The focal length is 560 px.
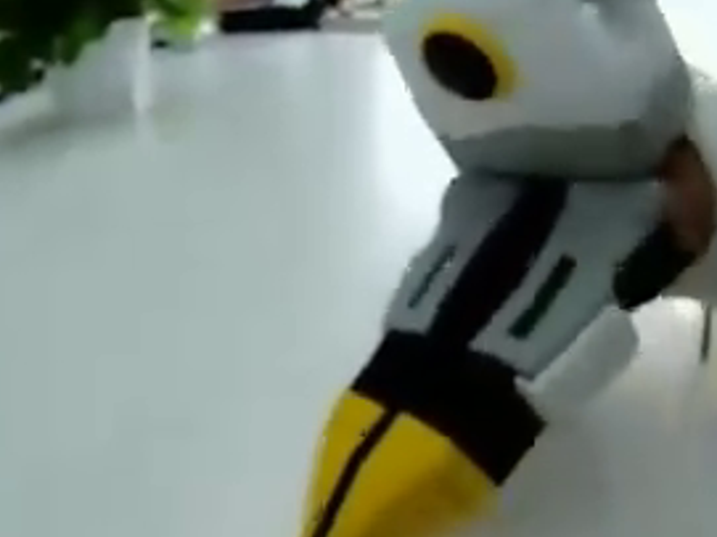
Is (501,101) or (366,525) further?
(501,101)

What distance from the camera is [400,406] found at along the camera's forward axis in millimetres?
141

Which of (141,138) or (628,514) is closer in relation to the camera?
(628,514)

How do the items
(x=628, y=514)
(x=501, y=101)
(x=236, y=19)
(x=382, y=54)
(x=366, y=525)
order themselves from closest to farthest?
(x=366, y=525) < (x=501, y=101) < (x=628, y=514) < (x=382, y=54) < (x=236, y=19)

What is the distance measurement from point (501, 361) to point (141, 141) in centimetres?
50.7

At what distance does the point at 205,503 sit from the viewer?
0.16 meters

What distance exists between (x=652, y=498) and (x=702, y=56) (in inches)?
202.35

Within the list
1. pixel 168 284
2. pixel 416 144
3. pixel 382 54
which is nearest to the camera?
pixel 168 284

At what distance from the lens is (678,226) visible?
0.474 feet

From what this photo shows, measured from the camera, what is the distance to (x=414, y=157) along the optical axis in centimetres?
48.8

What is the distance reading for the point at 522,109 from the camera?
14.1 centimetres

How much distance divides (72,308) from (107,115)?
49.7cm

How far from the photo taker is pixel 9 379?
0.690 feet

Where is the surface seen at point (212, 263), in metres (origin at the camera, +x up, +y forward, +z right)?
(0.004, 0.305, -0.080)

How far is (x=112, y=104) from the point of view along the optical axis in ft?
2.17

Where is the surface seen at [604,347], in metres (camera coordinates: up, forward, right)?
(-0.017, 0.122, 0.058)

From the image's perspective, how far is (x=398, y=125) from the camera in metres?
0.59

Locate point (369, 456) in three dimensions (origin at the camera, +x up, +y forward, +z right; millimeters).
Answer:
(-46, 133, 3)

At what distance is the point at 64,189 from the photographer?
42.6 centimetres

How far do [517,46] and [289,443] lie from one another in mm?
146

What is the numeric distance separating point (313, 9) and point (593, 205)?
6.553 feet

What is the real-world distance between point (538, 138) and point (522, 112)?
0.01 metres
